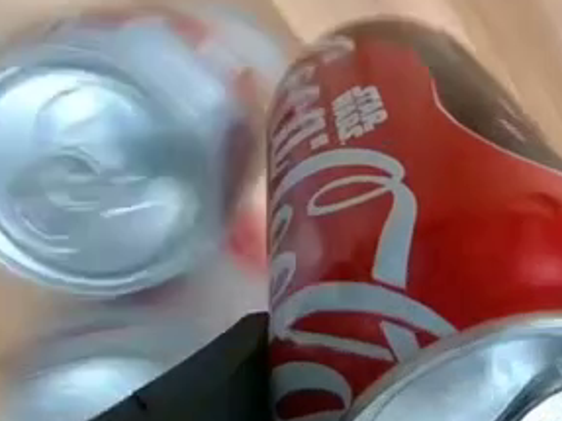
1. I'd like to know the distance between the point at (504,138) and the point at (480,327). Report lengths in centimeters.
roughly 3.7 centimeters
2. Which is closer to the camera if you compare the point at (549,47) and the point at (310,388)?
the point at (310,388)
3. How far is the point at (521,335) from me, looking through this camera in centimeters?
roughly 7.4 centimeters
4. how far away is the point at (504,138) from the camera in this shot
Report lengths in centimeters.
roughly 9.9 centimeters
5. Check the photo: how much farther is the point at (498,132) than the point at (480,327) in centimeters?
roughly 2.5 centimeters
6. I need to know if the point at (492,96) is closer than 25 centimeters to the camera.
yes
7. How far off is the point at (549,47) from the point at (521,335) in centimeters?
roughly 20.5 centimeters
